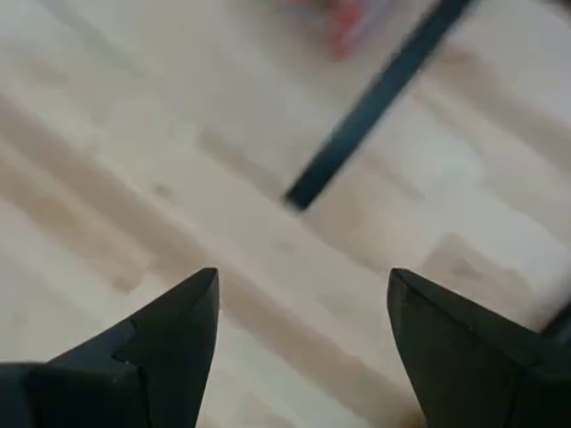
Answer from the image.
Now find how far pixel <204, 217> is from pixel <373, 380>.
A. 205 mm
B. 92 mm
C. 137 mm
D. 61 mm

A

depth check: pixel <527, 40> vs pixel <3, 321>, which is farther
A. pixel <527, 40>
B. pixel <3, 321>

B

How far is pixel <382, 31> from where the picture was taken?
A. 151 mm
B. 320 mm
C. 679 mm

B

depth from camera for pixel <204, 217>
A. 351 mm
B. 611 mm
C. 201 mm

A

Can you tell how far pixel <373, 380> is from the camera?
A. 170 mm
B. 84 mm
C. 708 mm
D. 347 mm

D

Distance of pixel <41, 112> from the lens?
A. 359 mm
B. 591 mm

A

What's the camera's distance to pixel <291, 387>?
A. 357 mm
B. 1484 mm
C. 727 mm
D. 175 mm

A

